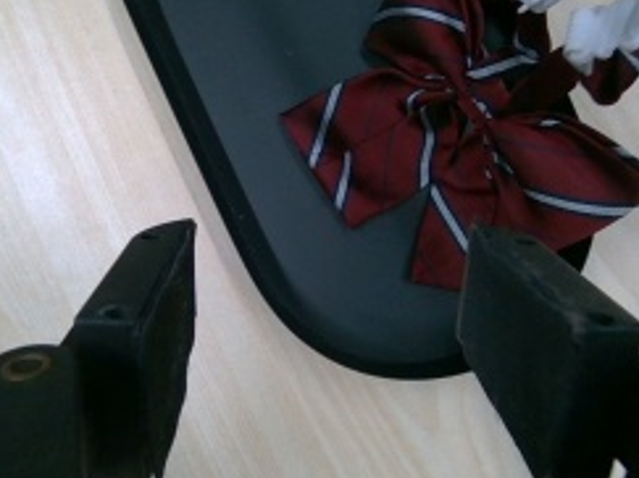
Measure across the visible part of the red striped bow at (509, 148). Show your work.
Actual size: about 12.5 cm
Edge pixels: (372, 32), (602, 227)
Size in the image = sqrt((602 - 372)^2 + (227 - 32)^2) = 302 px
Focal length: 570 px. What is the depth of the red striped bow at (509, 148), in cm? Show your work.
Distance from the camera = focal length * actual size / size in the image = 570 * 12.5 / 302 = 23.6 cm
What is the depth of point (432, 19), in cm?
23.1
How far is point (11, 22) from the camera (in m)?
0.280
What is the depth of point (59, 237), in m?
0.276
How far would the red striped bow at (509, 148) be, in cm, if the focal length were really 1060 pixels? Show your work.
Distance from the camera = focal length * actual size / size in the image = 1060 * 12.5 / 302 = 43.9 cm
